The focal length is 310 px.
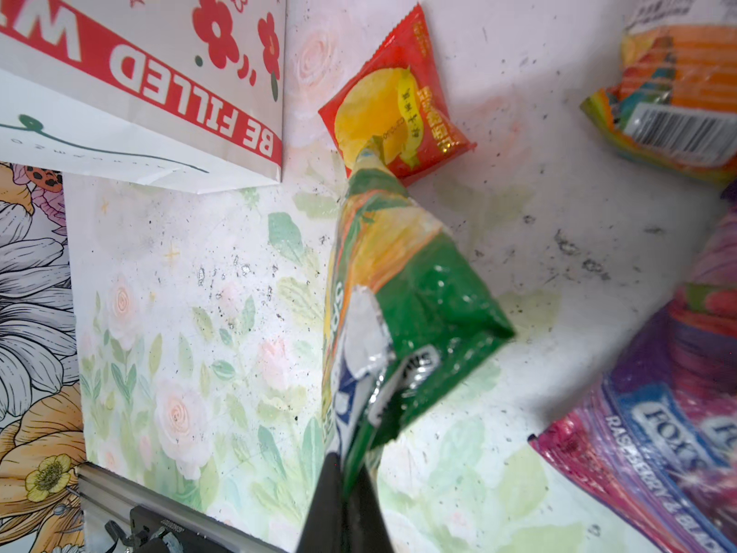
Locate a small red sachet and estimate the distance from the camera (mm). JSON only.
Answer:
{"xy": [392, 114], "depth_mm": 196}

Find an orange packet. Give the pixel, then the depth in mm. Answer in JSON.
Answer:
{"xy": [694, 96], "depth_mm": 129}

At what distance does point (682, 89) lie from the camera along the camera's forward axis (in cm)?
13.0

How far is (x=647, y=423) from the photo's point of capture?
12.8cm

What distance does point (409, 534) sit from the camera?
0.681ft

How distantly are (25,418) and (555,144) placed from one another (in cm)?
74.8

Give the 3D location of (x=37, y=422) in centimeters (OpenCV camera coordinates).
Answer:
(-54.1, 22.1, 44.8)

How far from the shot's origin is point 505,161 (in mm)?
185

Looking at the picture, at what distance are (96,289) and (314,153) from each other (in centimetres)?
42.8

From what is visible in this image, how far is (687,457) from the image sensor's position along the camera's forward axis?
0.122m

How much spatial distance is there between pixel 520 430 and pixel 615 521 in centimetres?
5.4

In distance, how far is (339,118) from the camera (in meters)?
0.213

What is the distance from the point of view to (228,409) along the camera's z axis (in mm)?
294

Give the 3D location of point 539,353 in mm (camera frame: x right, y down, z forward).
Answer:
(92, 40, 176)

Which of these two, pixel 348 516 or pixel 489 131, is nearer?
pixel 348 516

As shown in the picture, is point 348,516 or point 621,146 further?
point 621,146

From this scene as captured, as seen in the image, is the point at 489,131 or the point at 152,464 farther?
the point at 152,464

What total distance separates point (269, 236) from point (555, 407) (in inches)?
9.13

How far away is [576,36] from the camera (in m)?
0.171

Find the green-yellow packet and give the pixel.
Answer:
(392,287)
